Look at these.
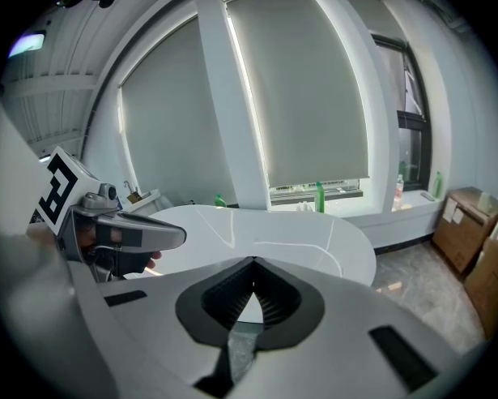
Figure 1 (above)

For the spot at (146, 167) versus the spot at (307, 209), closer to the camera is the spot at (307, 209).
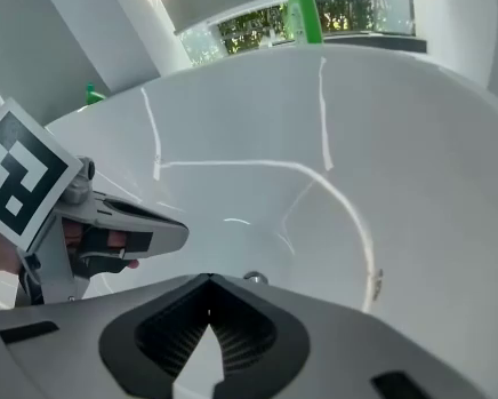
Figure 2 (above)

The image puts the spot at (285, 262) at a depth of 39.9 centimetres.
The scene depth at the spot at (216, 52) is 51.9 centimetres.
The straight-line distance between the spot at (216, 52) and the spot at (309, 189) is 60.0 centimetres.
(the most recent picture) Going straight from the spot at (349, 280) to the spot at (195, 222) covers 39.5 centimetres.
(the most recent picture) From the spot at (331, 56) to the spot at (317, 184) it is 20.5 centimetres.
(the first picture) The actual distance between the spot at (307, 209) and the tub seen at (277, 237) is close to 26.5 centimetres.
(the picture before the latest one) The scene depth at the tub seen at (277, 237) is 76.6 centimetres.
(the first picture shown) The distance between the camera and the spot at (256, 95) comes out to 68.2 centimetres.
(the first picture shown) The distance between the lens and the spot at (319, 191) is 69.0 centimetres.
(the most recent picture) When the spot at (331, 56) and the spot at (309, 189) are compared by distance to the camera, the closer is the spot at (331, 56).
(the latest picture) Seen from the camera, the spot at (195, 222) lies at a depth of 48.1 centimetres.
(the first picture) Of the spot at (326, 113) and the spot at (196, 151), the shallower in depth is the spot at (326, 113).
